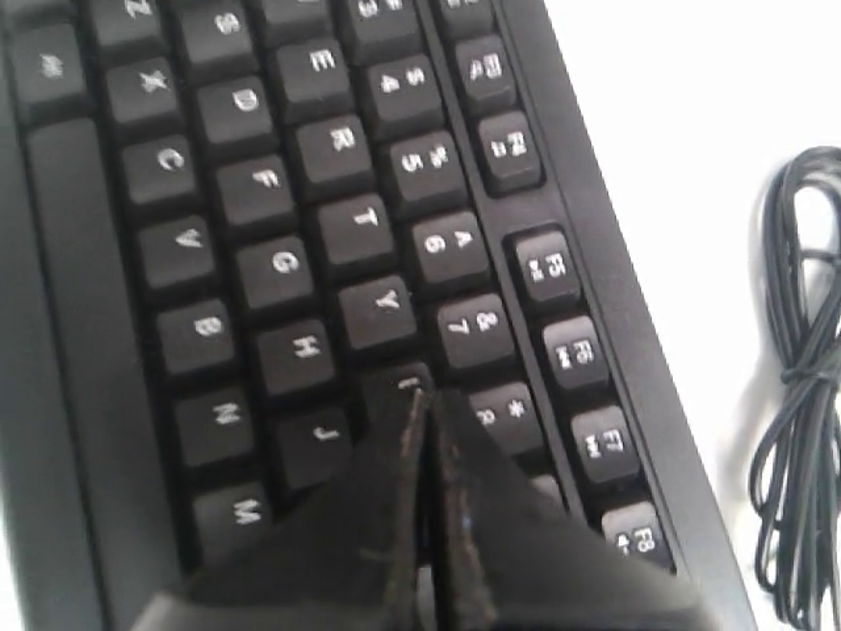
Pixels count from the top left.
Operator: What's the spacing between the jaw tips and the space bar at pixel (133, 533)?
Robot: Roughly 6.0 centimeters.
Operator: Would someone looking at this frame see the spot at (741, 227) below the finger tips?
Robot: No.
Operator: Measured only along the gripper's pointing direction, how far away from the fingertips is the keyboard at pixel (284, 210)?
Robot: Roughly 3.7 centimeters.
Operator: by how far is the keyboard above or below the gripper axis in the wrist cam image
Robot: 4.0 centimeters up.
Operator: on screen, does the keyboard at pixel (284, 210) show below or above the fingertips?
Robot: Above.
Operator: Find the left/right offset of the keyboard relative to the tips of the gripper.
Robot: 3.0 centimeters to the left.
